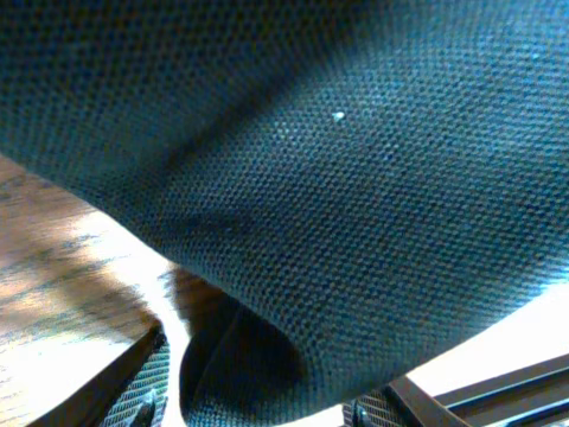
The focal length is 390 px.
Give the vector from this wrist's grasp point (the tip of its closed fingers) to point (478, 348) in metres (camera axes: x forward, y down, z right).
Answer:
(0.073, 0.023, 0.090)

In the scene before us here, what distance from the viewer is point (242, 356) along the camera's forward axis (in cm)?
6.8

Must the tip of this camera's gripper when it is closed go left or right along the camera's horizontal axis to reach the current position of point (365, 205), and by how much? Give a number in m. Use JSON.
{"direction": "right", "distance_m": 0.019}

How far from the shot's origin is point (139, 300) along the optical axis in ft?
0.26

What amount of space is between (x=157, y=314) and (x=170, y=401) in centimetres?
4.7

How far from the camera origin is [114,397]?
5.9 cm

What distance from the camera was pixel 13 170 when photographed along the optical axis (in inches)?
2.05

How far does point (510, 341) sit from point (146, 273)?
0.17 metres

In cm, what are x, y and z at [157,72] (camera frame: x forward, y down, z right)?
(4.3, -1.6, -1.5)

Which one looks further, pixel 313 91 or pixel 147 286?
pixel 147 286

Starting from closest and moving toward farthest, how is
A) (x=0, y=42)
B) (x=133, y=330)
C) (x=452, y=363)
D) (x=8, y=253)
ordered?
(x=0, y=42)
(x=8, y=253)
(x=133, y=330)
(x=452, y=363)

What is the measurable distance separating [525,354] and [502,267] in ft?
0.58

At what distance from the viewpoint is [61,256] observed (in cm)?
6.5

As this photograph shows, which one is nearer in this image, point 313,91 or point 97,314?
point 313,91

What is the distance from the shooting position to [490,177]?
0.05 m

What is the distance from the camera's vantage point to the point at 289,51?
0.05m

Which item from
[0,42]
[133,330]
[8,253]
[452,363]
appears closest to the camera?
[0,42]

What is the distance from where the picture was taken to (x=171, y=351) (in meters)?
0.10

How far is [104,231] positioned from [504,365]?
0.21 m

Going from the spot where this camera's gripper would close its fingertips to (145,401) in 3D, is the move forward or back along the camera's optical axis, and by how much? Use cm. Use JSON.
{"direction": "back", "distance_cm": 2.0}

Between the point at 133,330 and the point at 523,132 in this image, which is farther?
the point at 133,330

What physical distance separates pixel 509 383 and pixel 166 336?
0.20m

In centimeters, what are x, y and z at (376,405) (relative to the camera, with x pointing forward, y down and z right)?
(6.9, 3.4, 1.6)

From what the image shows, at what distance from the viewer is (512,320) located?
15.7cm

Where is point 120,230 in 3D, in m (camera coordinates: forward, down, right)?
(0.065, 0.003, -0.029)

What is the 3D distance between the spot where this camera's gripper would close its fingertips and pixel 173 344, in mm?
20
